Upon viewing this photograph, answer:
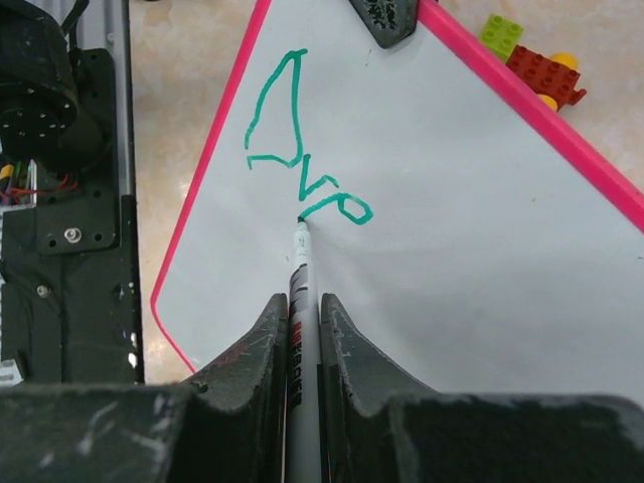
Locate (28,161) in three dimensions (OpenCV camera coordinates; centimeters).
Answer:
(-27.0, -7.4, 39.6)

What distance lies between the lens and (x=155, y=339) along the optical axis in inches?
14.47

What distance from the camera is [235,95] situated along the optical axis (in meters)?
0.184

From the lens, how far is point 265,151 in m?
0.188

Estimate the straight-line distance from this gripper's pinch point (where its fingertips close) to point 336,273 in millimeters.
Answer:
46

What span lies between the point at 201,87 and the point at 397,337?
0.337 metres

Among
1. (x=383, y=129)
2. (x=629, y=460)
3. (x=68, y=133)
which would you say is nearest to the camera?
(x=629, y=460)

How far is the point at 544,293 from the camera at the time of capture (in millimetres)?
135

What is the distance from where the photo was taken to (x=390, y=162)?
15.2 cm

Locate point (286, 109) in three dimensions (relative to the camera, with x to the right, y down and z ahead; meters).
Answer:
(-0.014, -0.052, 0.171)

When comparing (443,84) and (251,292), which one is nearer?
(443,84)

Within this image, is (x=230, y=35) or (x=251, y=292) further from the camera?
(x=230, y=35)

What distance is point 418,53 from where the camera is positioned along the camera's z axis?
128mm

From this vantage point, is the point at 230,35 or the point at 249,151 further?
the point at 230,35

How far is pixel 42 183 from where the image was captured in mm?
387

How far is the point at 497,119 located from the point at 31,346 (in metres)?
0.397

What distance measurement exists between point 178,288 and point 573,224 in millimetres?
243

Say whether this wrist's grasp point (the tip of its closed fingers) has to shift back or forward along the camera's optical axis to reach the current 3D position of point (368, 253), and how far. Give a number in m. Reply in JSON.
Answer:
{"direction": "forward", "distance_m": 0.028}

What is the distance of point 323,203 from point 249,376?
4.37 inches

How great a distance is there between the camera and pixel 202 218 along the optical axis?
241 mm

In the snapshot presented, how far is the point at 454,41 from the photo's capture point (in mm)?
120

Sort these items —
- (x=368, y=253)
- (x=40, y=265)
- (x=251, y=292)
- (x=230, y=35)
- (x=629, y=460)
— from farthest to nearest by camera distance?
(x=230, y=35) > (x=40, y=265) > (x=251, y=292) > (x=368, y=253) > (x=629, y=460)

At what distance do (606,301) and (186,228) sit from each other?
0.688 ft

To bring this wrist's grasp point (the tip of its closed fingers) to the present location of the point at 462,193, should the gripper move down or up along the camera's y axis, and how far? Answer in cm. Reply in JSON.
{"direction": "up", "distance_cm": 3.7}

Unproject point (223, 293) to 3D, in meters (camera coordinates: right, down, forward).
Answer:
(-0.059, 0.031, 0.261)

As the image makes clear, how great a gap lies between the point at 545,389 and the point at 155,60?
43.3cm

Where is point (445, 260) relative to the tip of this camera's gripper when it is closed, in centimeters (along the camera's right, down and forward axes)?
(4.8, -1.5, 0.6)
